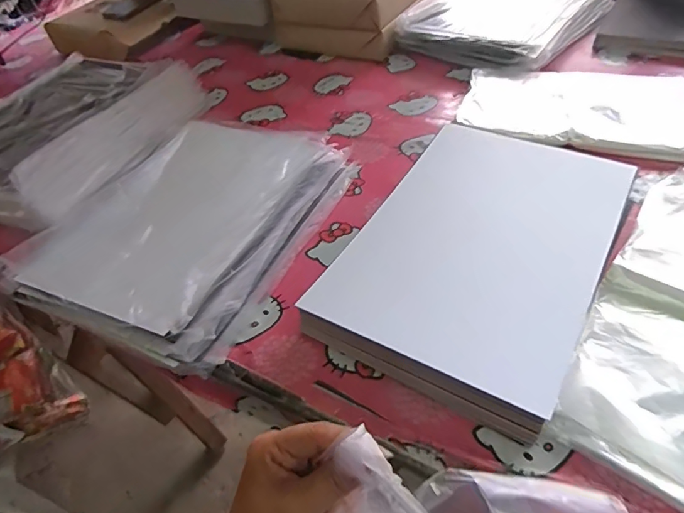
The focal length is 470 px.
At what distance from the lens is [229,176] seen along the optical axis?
2.347ft

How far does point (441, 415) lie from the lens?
1.473 ft

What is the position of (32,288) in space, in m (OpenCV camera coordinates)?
(-0.393, 0.040, 0.598)

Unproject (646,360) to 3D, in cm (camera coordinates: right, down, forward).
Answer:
(29.0, 9.9, 44.9)

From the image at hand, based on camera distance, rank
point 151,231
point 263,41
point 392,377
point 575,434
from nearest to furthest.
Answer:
1. point 575,434
2. point 392,377
3. point 151,231
4. point 263,41

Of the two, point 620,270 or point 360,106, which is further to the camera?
point 360,106

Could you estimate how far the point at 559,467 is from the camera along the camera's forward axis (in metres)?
0.401

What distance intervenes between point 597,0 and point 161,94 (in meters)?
0.908

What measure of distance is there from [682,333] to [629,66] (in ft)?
2.040

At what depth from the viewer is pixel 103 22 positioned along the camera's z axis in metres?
1.190

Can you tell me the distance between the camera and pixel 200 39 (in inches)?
47.28

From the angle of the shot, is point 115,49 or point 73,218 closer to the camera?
point 73,218

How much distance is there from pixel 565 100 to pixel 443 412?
0.571 m

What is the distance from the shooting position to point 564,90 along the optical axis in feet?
2.568

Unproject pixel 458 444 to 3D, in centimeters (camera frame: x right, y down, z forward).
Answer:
(10.5, 17.0, 42.6)

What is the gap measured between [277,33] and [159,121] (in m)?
0.429

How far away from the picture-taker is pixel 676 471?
1.249 ft

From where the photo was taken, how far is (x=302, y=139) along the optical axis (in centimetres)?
77.5

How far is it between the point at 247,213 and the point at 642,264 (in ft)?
1.585

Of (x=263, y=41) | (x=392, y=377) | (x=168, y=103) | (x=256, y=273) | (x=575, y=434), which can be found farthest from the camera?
(x=263, y=41)

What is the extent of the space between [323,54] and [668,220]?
759 millimetres

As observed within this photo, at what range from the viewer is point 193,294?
1.741 ft

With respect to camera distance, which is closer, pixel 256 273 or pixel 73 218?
pixel 256 273
